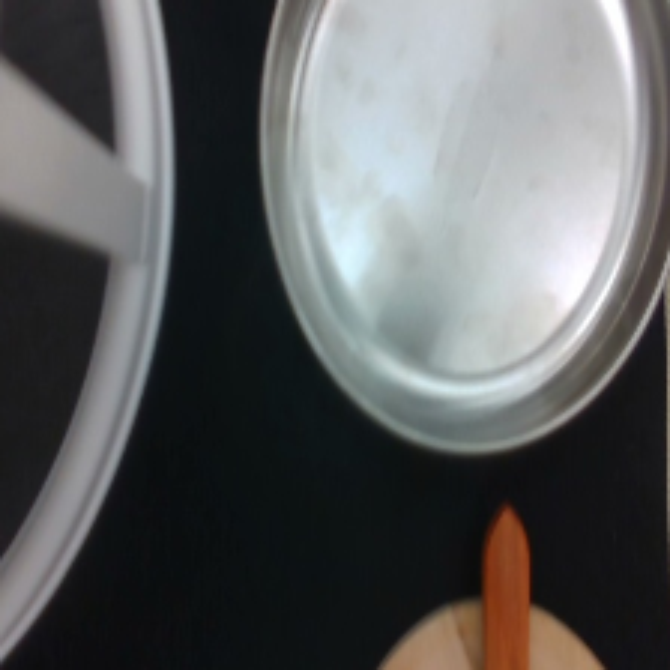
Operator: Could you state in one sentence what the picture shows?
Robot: The picture shows a shiny metal dish on a dark surface, alongside a curved grey rim and a pointed reddish-brown object.
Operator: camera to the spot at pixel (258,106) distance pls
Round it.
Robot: 30 centimetres
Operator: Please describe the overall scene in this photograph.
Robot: A shiny, rounded metal dish rests on a dark surface, with part of a curved light grey rim and a flat bar visible at the left. At the bottom, a reddish-brown pointed object extends over a pale, rounded item that resembles wood. The image is somewhat blurry.
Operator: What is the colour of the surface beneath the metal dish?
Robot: Black or very dark
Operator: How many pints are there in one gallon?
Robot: There are eight pints in one gallon.
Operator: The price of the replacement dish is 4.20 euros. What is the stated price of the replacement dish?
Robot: 4.20 euros
